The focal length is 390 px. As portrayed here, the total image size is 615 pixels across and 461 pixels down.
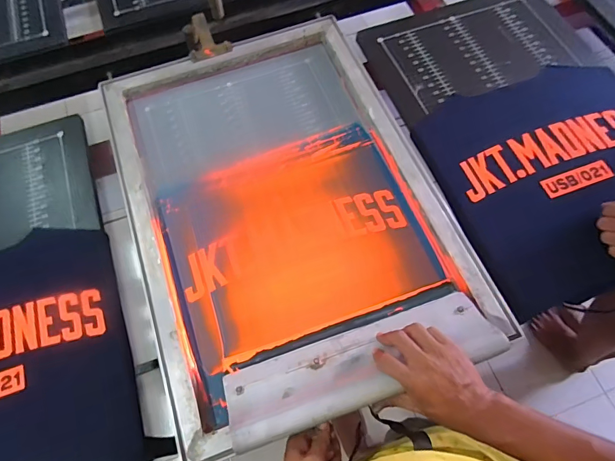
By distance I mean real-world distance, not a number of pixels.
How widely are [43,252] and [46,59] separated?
428mm

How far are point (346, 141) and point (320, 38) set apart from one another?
0.233m

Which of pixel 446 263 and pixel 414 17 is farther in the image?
pixel 414 17

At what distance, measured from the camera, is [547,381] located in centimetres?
124.5

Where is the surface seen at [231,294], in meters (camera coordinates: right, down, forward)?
(-0.113, 0.095, 0.573)

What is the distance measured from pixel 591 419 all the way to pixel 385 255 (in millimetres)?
1091

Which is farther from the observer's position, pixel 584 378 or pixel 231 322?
pixel 584 378

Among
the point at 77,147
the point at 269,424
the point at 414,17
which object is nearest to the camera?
the point at 269,424

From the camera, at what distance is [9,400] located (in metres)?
0.520

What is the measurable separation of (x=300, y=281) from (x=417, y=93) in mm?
419

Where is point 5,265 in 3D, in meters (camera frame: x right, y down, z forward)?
(-0.469, 0.054, 0.580)

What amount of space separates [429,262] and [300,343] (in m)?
0.229

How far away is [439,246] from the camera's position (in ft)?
1.972

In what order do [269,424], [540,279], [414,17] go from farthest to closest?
[540,279]
[414,17]
[269,424]

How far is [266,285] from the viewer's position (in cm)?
57.4

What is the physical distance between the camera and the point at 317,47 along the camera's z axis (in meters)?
0.757

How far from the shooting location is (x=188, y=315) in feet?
1.841

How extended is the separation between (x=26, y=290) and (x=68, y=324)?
9.4cm

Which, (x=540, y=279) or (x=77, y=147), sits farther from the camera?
(x=540, y=279)

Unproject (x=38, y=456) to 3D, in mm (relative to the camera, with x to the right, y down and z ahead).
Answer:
(-363, 305, 501)

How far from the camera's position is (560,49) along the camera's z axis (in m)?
0.792

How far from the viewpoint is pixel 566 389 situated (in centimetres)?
124.1

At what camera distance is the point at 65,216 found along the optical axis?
61.9 cm
